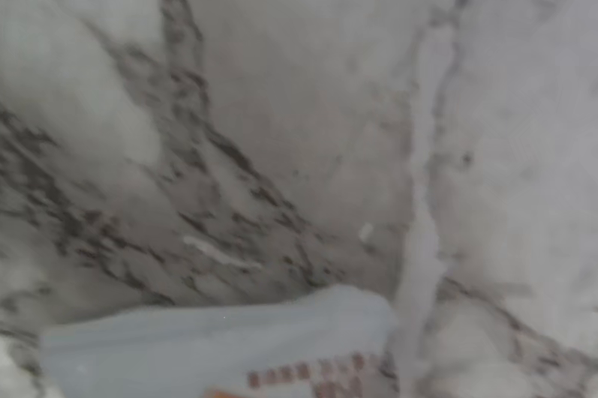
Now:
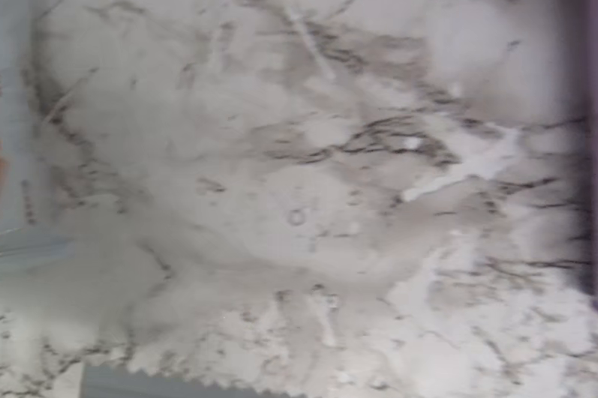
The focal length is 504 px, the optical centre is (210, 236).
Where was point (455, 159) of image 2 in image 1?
out of view
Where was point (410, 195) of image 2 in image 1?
out of view
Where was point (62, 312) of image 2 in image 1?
out of view
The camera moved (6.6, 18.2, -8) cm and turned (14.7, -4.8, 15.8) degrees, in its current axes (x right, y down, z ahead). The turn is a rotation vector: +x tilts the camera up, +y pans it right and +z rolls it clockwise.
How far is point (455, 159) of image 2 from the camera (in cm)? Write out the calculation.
Same point in image 1: out of view, so can't triangulate
Depth: about 17.6 cm
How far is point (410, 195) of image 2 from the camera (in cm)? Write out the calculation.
Same point in image 1: out of view, so can't triangulate
Depth: about 17.5 cm
